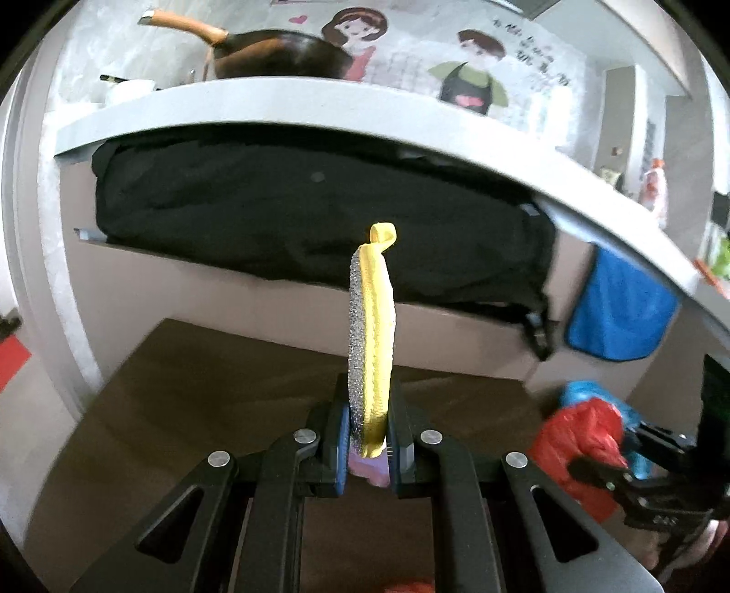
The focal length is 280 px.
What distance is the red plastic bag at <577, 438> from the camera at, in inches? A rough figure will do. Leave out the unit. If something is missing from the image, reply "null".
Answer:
6
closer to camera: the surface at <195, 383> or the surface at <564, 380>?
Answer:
surface at <195, 383>
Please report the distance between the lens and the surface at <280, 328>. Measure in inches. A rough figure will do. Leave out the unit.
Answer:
15
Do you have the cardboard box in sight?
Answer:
No.
